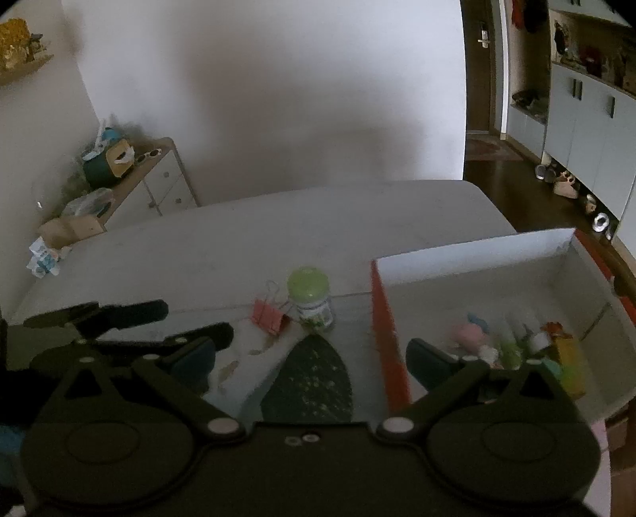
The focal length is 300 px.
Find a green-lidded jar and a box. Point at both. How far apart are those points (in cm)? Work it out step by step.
Green-lidded jar: at (308, 284), depth ≈ 31.4 cm
Box: at (425, 291), depth ≈ 31.8 cm
Offset in the image plane ≈ 13.2 cm
Depth offset = 31.8 - 31.4 = 0.4 cm
Distance = sqrt(offset in the image plane^2 + depth offset^2) = sqrt(13.2^2 + 0.4^2) = 13.2 cm
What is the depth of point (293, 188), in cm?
130.9
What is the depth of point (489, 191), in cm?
176.9
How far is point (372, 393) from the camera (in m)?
0.296
